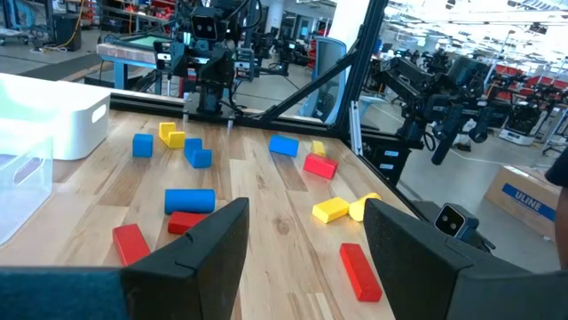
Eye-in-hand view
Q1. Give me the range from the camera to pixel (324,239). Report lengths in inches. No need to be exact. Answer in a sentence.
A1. From the lens, pixel (324,239) is about 15 inches away.

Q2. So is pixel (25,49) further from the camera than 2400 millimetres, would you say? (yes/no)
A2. yes

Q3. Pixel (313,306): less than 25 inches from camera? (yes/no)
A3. yes

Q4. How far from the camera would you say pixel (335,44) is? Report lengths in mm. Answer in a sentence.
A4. Measured from the camera, pixel (335,44) is 2283 millimetres away.

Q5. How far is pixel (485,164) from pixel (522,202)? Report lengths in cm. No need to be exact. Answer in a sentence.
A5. Measured point to point, pixel (485,164) and pixel (522,202) are 136 centimetres apart.

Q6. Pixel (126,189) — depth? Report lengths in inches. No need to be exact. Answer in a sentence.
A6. Pixel (126,189) sits 16 inches from the camera.

